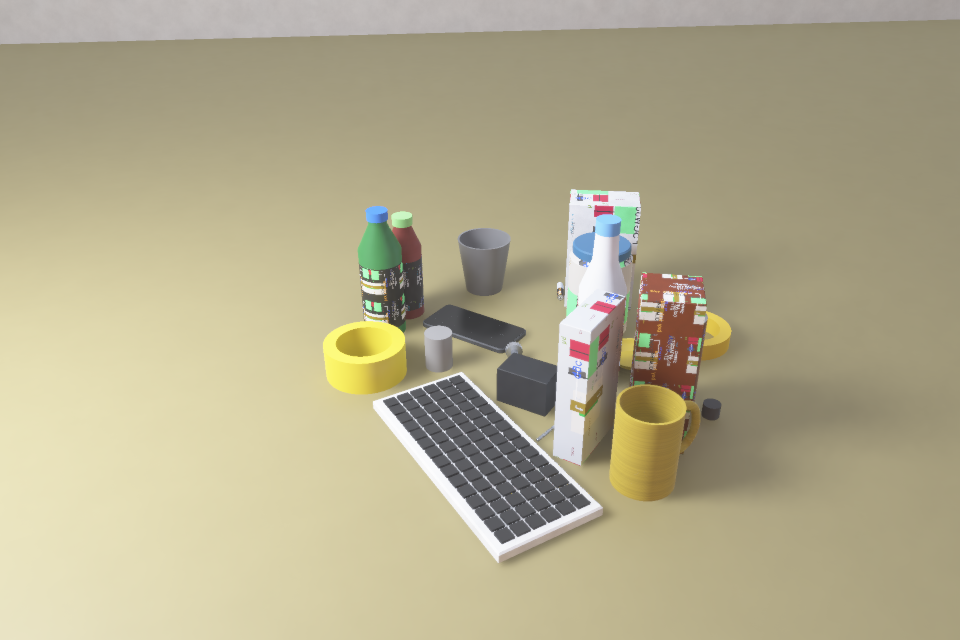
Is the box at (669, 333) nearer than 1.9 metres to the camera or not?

Yep.

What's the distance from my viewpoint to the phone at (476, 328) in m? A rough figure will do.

1.17

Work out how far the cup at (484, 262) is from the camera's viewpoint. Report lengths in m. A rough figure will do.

1.23

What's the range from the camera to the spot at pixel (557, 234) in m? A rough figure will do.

1.48

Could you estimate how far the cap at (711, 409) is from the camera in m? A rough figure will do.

0.98

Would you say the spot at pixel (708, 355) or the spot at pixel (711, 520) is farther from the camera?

spot at pixel (708, 355)

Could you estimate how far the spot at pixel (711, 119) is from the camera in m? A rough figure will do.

2.13

